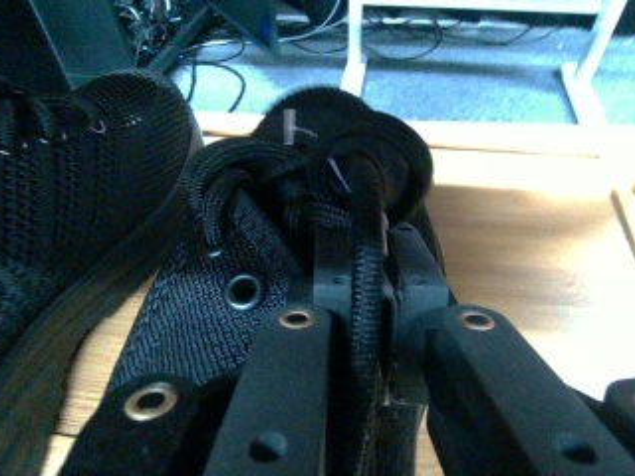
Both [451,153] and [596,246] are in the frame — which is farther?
[451,153]

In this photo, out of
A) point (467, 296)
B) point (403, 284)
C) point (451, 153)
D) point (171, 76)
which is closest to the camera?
point (403, 284)

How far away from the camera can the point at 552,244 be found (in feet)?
0.688

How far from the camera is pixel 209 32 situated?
1868mm

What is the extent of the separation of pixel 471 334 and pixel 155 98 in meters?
0.198

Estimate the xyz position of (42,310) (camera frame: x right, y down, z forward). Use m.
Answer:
(-0.096, 0.025, 0.152)

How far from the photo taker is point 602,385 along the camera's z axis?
0.543 feet

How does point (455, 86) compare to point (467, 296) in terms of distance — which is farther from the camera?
point (455, 86)

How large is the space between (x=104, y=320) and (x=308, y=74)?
5.096 feet

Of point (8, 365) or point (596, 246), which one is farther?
point (596, 246)

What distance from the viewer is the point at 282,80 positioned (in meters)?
1.592

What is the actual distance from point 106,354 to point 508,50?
1.837 m

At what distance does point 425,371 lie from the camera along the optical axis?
0.078 m

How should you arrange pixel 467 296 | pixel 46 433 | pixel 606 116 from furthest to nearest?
pixel 606 116 > pixel 467 296 > pixel 46 433

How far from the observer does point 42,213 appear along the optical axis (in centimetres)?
15.5

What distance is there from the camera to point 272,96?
1.525 metres

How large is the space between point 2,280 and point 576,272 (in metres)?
0.229

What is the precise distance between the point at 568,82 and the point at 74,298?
5.537ft

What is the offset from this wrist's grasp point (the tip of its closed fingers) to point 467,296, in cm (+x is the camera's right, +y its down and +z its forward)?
(5.7, 2.0, 8.3)

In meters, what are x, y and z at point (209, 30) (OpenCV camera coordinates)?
(-0.468, -0.901, 1.875)

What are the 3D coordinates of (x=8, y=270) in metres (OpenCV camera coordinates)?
(-0.100, 0.011, 0.141)

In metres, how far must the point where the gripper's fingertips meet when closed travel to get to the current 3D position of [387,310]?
0.033

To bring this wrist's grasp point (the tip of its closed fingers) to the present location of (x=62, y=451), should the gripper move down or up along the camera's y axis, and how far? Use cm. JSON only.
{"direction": "down", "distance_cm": 7.4}

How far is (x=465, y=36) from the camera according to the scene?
1.720 m

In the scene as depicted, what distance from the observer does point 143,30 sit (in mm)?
1635

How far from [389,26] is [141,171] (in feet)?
6.139

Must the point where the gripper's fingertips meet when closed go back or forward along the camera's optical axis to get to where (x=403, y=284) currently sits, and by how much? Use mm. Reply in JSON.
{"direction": "back", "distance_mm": 31}
